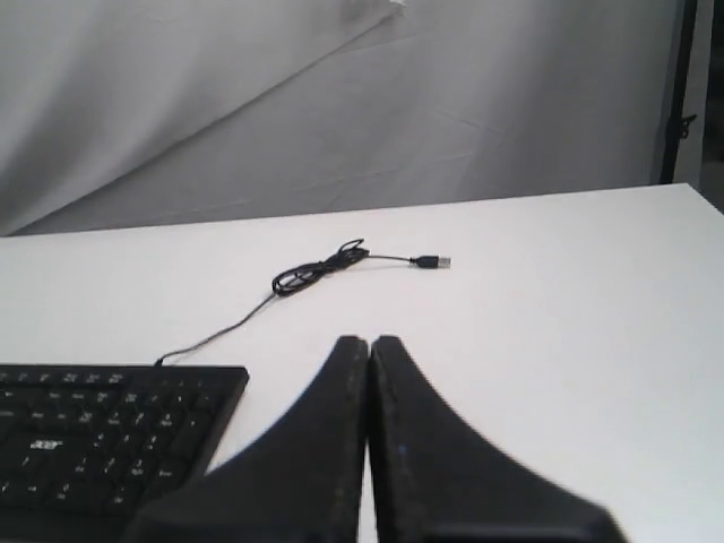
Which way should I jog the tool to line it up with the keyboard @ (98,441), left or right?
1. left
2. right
1
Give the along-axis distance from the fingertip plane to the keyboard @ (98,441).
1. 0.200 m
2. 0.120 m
1
